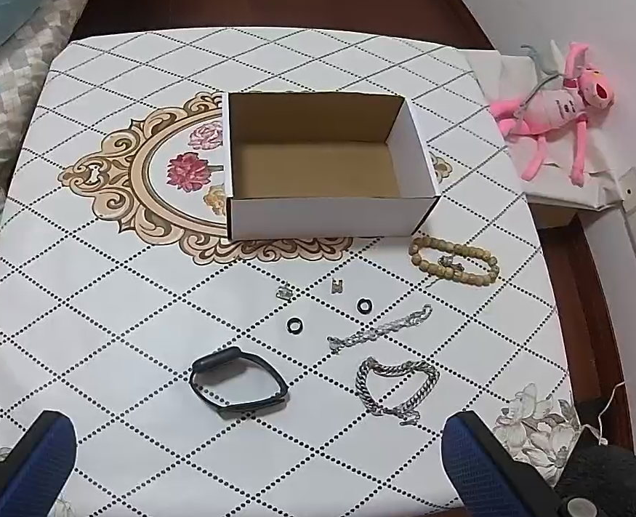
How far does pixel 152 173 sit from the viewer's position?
0.418 m

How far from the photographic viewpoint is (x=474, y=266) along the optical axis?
43.5 cm

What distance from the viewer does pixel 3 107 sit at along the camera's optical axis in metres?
0.428

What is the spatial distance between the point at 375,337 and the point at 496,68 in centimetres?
87.2

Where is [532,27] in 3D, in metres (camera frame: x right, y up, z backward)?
(0.613, 0.637, -1.017)

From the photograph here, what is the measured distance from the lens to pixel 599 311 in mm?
916

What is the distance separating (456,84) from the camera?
1.814ft

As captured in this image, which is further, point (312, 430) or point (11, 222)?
point (11, 222)

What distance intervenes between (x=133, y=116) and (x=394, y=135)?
0.929ft

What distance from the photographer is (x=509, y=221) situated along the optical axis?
46.7 centimetres

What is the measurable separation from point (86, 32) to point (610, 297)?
5.269 ft

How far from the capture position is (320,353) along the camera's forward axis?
371 millimetres

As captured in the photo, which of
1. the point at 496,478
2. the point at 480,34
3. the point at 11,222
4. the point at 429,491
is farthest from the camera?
the point at 480,34

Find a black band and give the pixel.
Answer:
(239, 381)

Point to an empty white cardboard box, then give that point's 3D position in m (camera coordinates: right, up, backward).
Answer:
(328, 165), at (0.012, 0.095, -0.452)

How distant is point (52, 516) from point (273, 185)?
36.4 centimetres

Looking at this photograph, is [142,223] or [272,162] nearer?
[142,223]

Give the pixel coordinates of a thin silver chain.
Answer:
(380, 330)

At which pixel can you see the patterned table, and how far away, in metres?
(121, 343), 0.343 metres

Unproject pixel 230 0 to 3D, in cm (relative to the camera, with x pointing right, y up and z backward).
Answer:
(-25.7, 84.7, -126.3)

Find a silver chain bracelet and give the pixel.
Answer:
[397, 381]

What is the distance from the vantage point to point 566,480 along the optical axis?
36.8 centimetres

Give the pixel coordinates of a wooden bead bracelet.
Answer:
[453,261]
